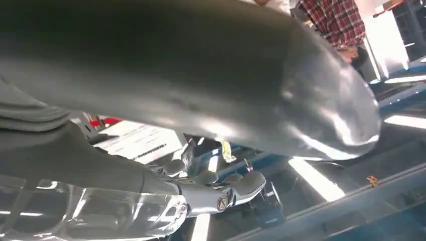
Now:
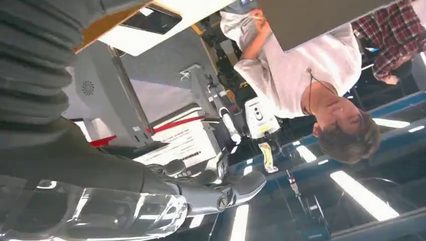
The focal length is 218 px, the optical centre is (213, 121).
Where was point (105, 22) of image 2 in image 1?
out of view
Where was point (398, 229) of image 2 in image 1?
[343, 207]
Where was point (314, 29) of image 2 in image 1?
out of view
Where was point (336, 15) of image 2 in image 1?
out of view
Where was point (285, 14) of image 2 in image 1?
out of view
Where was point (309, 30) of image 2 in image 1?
out of view
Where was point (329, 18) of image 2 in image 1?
out of view
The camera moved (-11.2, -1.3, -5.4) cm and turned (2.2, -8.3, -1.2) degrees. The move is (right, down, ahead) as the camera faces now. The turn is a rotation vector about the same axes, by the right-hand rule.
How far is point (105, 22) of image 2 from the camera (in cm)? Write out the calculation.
In image 1: out of view, so can't triangulate
Depth by eye ≈ 24.4 cm
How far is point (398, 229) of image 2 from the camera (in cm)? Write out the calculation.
In image 1: (343, 207)
Lens distortion: small
Corrected for the turn = (343, 207) rotated by (-2.2, 8.3, 1.2) degrees = (391, 230)
Shift in x = 391 - 398 = -7 px, too small to triangulate
Depth by eye ≈ 208.3 cm
